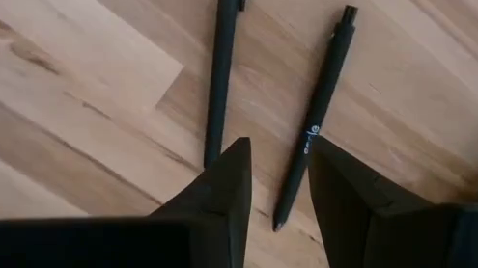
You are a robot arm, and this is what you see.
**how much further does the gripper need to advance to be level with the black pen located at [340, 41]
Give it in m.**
0.060 m or so.

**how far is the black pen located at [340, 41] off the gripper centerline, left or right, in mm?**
Looks like 36 mm right.

